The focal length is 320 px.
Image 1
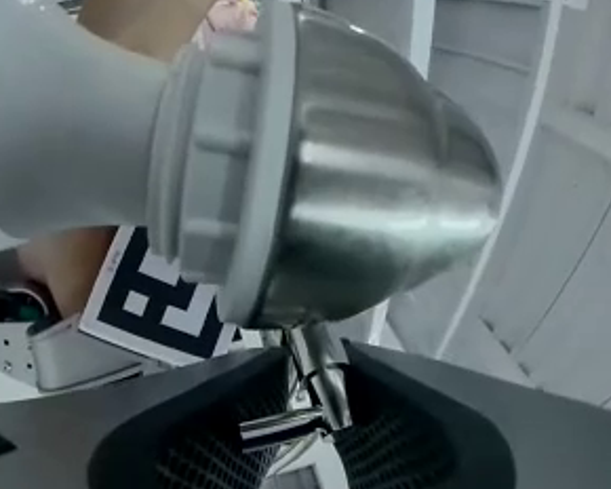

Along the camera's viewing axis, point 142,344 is 0.12 meters out.
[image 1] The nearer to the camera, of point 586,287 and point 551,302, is point 586,287.
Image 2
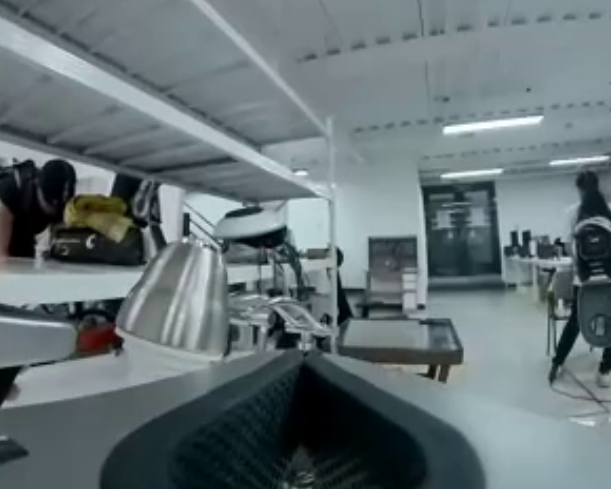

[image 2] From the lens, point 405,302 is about 5.01 meters away.
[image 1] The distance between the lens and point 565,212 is 1.59 meters.
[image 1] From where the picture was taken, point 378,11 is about 0.57 meters away.
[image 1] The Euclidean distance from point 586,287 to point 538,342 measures 0.65 meters.
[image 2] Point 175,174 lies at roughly 1.34 meters from the camera.
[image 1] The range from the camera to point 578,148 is 1.37 meters.
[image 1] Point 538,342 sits 2.03 meters from the camera.
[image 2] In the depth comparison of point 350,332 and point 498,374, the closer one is point 350,332.
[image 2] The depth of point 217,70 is 1.20 meters.
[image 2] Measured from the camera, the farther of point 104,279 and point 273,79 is point 273,79.
